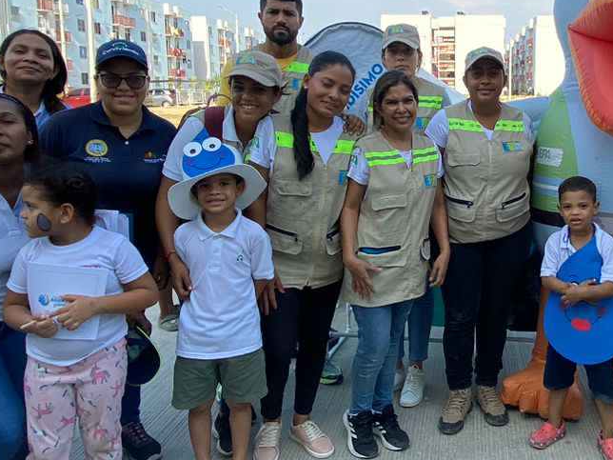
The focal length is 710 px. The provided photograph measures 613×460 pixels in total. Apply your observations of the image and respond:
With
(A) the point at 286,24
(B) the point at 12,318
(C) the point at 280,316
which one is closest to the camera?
(B) the point at 12,318

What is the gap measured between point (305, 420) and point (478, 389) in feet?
2.63

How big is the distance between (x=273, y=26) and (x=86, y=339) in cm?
183

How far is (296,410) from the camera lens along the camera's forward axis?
3.10 meters

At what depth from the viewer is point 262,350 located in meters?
2.73

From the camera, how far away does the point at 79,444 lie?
3.44m

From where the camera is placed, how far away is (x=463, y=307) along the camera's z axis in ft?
9.91

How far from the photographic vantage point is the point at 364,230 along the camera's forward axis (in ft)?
9.15

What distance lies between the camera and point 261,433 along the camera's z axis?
305 centimetres

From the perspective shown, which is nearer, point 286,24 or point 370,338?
point 370,338

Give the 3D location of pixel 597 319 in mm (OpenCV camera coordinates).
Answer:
(1158, 365, 2704)

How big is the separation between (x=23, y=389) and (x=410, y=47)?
2.27 metres

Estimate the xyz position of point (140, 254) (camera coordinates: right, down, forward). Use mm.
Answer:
(-534, 73, 2602)

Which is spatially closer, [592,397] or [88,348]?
[88,348]

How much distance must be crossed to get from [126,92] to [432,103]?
1.61 metres

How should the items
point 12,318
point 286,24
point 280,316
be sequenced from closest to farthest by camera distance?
point 12,318, point 280,316, point 286,24

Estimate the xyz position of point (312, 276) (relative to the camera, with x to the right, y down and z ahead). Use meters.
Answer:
(0.04, 0.17, 2.81)

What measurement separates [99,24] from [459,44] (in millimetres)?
26590

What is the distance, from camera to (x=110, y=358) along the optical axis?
2499mm

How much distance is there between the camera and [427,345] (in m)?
3.66

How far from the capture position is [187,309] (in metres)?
2.69

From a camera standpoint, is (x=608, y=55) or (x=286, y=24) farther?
(x=286, y=24)

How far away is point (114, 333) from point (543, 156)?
5.81 ft
